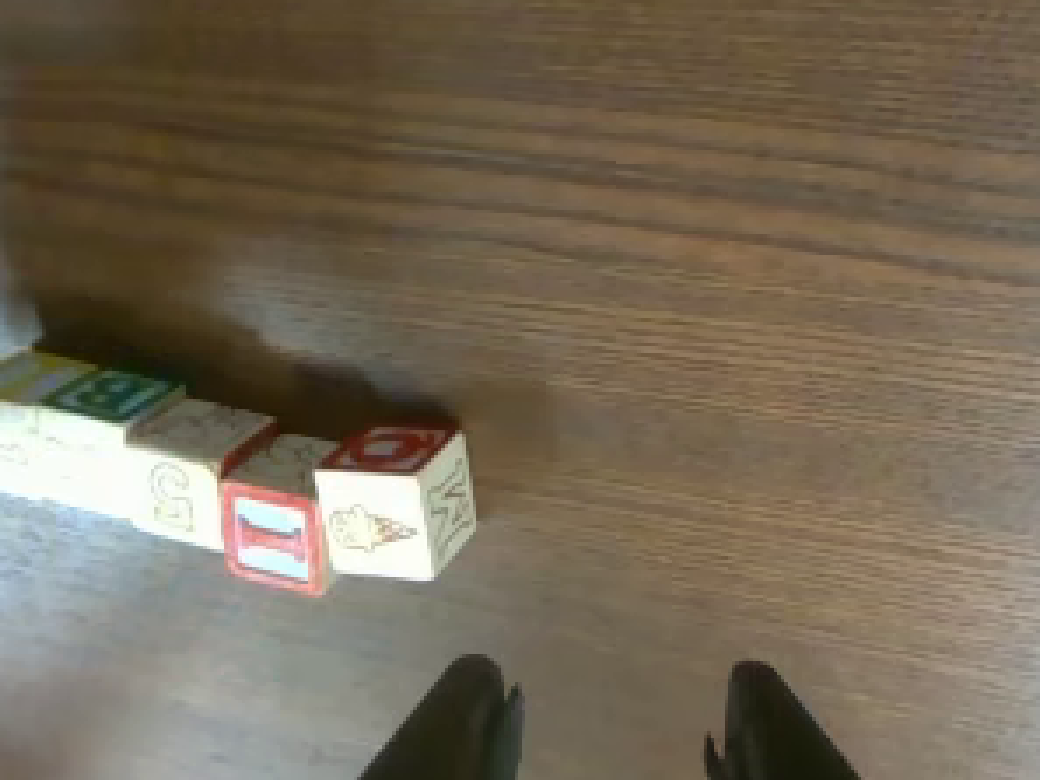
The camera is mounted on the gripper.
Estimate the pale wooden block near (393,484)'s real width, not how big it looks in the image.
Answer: Roughly 0.041 metres
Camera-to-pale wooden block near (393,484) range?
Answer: Roughly 0.283 metres
